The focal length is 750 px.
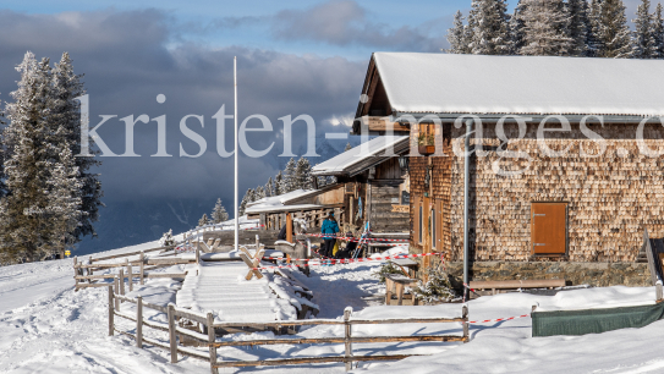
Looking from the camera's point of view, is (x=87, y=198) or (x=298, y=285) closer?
(x=298, y=285)

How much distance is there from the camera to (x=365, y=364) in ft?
44.0

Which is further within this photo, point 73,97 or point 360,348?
point 73,97

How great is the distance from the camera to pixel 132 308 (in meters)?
20.3

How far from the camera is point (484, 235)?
19.7 metres

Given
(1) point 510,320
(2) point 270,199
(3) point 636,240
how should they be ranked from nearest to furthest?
(1) point 510,320
(3) point 636,240
(2) point 270,199

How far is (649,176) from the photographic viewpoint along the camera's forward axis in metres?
19.7

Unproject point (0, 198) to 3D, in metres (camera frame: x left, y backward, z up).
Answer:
(21.08, -51.43, -0.63)

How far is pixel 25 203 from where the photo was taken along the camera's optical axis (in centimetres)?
4400

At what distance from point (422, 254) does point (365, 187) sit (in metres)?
9.92

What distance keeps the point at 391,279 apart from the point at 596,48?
5256 cm

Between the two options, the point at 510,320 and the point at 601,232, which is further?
the point at 601,232

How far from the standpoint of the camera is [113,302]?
16677mm

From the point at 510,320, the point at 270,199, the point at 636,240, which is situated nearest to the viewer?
the point at 510,320

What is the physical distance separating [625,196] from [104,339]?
13.4m

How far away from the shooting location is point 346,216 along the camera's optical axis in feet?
125

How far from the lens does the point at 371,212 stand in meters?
30.3

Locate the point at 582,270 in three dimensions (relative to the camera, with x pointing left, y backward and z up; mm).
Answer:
(-6808, -19766, -2297)

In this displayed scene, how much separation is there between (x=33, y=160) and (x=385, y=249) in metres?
24.5

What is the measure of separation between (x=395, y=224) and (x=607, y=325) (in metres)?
16.9

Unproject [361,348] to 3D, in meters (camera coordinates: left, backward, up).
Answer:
(-0.60, -14.76, -3.13)

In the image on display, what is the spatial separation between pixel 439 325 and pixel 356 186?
19759 mm

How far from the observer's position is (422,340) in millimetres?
13669
